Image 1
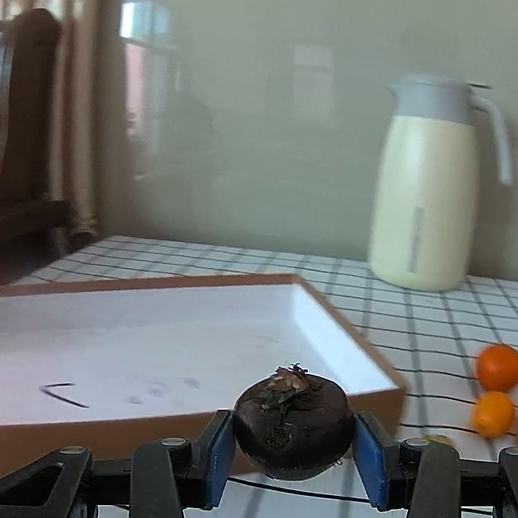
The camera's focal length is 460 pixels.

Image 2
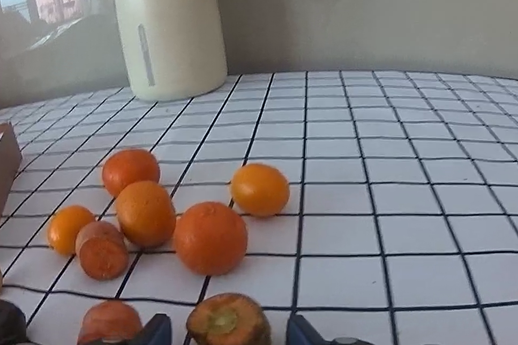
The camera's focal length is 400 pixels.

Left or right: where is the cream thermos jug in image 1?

right

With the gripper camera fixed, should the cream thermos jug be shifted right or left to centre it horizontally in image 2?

right

